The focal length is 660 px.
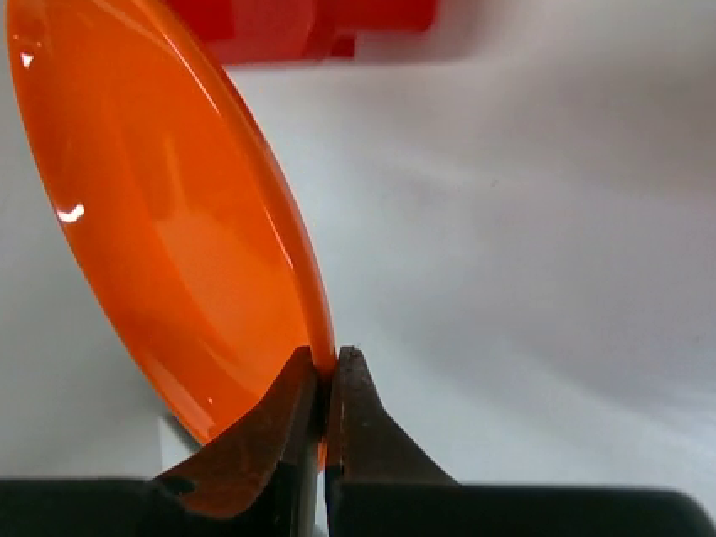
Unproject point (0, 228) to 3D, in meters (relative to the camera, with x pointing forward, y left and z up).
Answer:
(0.683, 0.372, 0.042)

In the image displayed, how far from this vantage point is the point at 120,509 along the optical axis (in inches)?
1.29

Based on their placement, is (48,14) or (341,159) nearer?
(48,14)

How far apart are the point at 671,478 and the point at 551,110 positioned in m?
0.147

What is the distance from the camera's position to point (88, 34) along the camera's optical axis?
0.593 feet

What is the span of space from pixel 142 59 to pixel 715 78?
173 millimetres

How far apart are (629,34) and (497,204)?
9.0 centimetres

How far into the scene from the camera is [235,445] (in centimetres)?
8.8

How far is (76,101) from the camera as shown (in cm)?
20.3

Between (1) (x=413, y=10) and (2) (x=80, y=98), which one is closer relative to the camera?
(2) (x=80, y=98)

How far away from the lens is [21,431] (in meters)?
0.740

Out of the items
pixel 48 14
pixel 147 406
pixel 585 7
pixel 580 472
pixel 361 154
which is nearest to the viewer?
pixel 48 14

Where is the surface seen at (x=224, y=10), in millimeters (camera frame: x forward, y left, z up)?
(513, 103, 200)

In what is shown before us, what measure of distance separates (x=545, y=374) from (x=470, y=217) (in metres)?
0.080

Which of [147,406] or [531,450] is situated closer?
[531,450]

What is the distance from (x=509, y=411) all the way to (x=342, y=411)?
0.222 m

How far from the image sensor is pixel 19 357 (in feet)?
2.364

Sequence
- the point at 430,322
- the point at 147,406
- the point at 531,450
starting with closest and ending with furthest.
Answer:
the point at 531,450, the point at 430,322, the point at 147,406

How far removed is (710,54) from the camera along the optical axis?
0.208 m

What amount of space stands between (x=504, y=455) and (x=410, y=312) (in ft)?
0.299

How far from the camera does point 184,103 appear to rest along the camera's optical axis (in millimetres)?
172

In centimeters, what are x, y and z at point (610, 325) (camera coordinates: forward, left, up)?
(25.3, -9.7, -2.2)

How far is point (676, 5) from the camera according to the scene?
215mm
